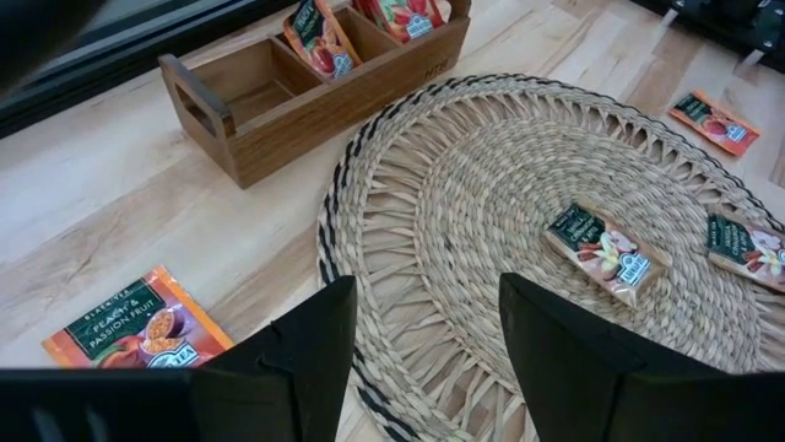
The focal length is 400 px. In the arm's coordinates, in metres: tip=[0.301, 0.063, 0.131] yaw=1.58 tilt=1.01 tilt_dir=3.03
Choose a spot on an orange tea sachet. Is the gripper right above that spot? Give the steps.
Orange tea sachet: pixel (149, 329)
Going straight down, the gripper lands at: (367, 405)
Gap right in the picture: about -0.124 m
Gap up in the picture: about 0.035 m
Picture right, in the arm's axes = (cos(yaw), sin(yaw)) = (cos(1.58), sin(1.58)) = (-0.009, 1.000)
Picture up, in the arm's axes = (-sin(yaw), cos(yaw)) = (-1.000, -0.009)
Move = gap right * picture right + gap up * picture up = -0.124 * (-0.009, 1.000) + 0.035 * (-1.000, -0.009) = (-0.034, -0.124) m
Goal = tip + move = (0.301, 0.063) + (-0.034, -0.124) = (0.267, -0.061) m
Distance to move = sqrt((-0.034)^2 + (-0.124)^2) = 0.129 m
Lined up (within 0.02 m)? 0.129 >= 0.02, so no
